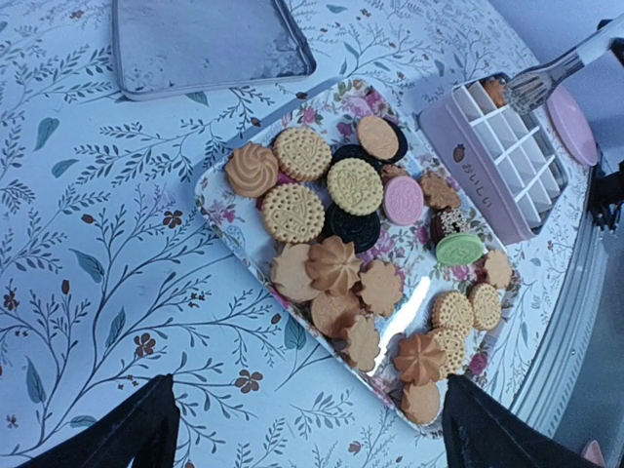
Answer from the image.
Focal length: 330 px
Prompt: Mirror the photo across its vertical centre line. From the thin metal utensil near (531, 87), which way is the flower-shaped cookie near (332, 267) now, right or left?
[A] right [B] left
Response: A

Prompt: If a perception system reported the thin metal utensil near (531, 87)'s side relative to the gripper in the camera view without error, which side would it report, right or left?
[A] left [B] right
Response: B

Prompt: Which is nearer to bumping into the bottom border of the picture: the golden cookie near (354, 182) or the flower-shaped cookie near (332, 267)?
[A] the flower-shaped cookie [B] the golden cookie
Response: A

